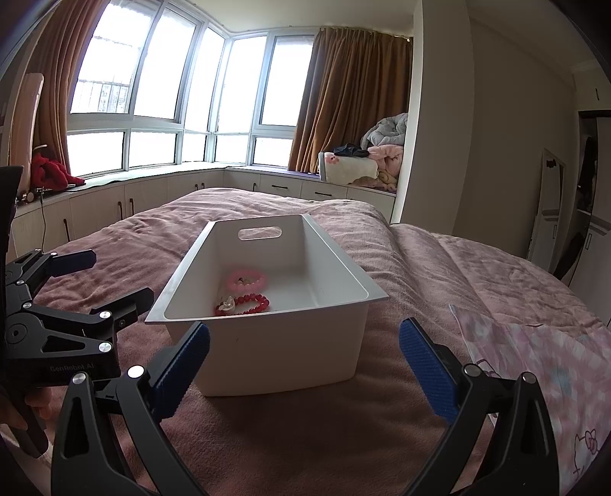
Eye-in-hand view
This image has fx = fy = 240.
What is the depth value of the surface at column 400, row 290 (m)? 0.33 m.
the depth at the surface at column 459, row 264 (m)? 0.60 m.
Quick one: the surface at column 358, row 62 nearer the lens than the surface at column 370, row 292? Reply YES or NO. NO.
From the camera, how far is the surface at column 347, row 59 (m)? 1.69 m.
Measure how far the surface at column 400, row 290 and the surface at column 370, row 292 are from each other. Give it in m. 0.18 m.
